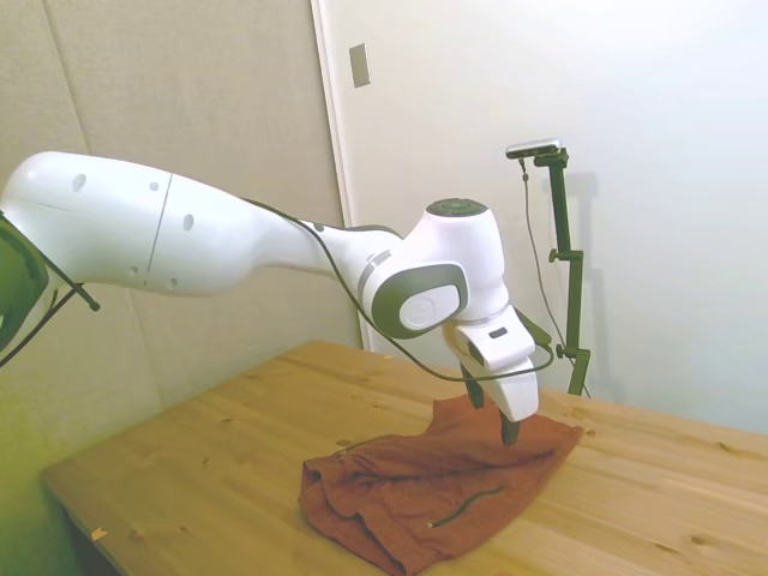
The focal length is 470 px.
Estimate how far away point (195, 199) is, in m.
0.393
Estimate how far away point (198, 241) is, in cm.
38.8
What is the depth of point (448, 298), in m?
0.501
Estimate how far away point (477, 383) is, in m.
0.702
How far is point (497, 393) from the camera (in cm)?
57.3
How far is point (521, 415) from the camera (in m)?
0.551
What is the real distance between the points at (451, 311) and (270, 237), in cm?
21.0
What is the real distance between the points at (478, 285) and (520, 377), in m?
0.117
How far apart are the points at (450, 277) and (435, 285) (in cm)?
2.0
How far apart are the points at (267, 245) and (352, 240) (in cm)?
12.0
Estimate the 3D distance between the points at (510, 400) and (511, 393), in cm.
0.9
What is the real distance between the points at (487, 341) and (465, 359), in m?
0.120
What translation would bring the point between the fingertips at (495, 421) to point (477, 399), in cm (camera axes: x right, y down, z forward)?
-2.1, -2.7, 2.5
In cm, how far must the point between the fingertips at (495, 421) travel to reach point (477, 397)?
4.4
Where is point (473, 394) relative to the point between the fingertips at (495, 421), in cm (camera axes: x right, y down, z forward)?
-2.8, -3.6, 1.9
